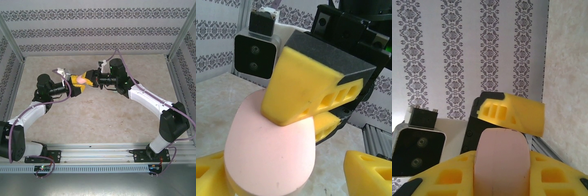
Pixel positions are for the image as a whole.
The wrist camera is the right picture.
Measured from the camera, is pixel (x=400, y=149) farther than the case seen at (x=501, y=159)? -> yes
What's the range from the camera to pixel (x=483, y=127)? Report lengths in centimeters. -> That's 17.1cm.
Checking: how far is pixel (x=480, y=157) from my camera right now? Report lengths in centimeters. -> The camera is 7.2cm from pixel (x=480, y=157).
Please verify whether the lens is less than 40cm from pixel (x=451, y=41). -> no
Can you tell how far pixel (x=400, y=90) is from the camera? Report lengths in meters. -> Pixel (x=400, y=90) sits about 0.603m away.
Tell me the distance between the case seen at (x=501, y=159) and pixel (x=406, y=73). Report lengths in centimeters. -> About 61.5cm.
